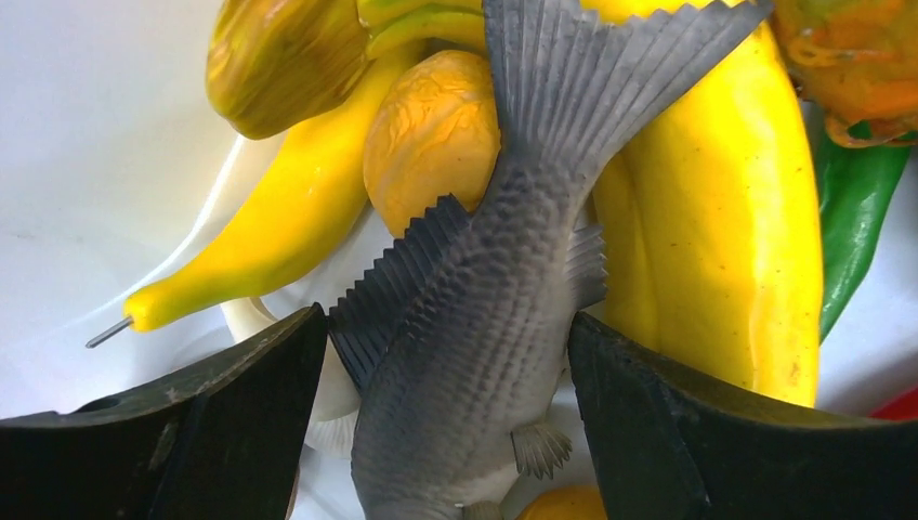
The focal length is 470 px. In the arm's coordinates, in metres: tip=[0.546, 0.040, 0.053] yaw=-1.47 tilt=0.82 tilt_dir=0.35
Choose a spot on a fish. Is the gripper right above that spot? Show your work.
Fish: at (450, 320)
Where the gripper would land: (444, 323)
Offset right in the image ≈ 0.012 m
Offset up in the image ≈ 0.010 m
Image right, in the arm's axes = (cos(yaw), sin(yaw)) = (cos(-1.47), sin(-1.47)) = (0.101, -0.995)
Image up, in the arm's axes = (-sin(yaw), cos(yaw)) = (0.995, 0.101)
Move = offset right * image right + offset up * image up = 0.012 * (0.101, -0.995) + 0.010 * (0.995, 0.101) = (0.011, -0.011) m
Goal = tip + move = (0.546, 0.040) + (0.011, -0.011) = (0.557, 0.029) m
Distance to move = sqrt(0.011^2 + (-0.011)^2) = 0.016 m
Lined up (within 0.02 m)? 0.016 < 0.02, so yes
